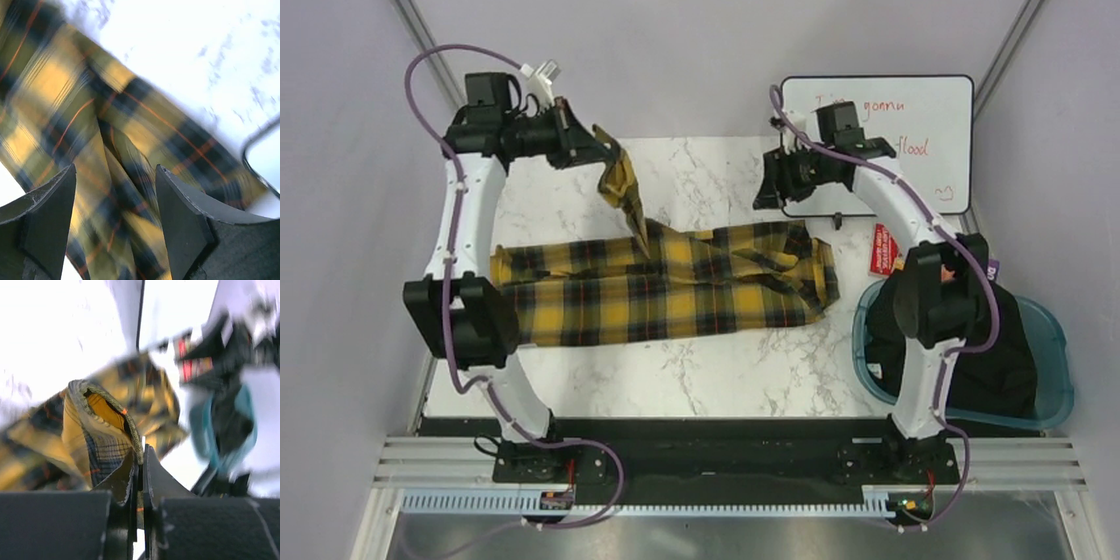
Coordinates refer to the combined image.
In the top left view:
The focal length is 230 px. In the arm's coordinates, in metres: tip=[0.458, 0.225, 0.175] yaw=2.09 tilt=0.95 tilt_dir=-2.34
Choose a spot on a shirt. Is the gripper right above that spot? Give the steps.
Shirt: at (108, 134)
Spot straight below the gripper: (156, 160)
Offset right in the picture ≈ -0.069 m
Offset up in the picture ≈ 0.035 m
Picture right, in the arm's axes = (cos(yaw), sin(yaw)) = (cos(2.09), sin(2.09)) = (-0.496, 0.868)
Picture up, in the arm's axes = (-sin(yaw), cos(yaw)) = (-0.868, -0.496)
Move = offset right × picture right + offset up × picture up = -0.069 × (-0.496, 0.868) + 0.035 × (-0.868, -0.496) = (0.004, -0.077) m
Target = tip + move = (0.458, 0.225) + (0.004, -0.077) = (0.462, 0.148) m
Distance to move = √(0.004² + (-0.077)²) = 0.077 m
Lined up (within 0.02 m)? 0.077 ≥ 0.02, so no
